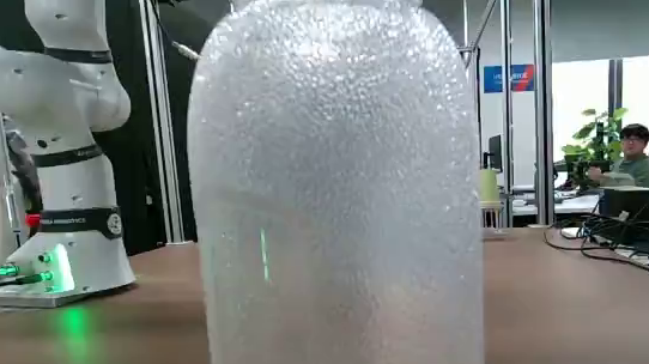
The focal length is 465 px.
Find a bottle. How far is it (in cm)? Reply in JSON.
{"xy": [342, 251], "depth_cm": 11.8}
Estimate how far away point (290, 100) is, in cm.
11.2
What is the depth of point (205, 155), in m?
0.12
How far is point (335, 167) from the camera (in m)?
0.11
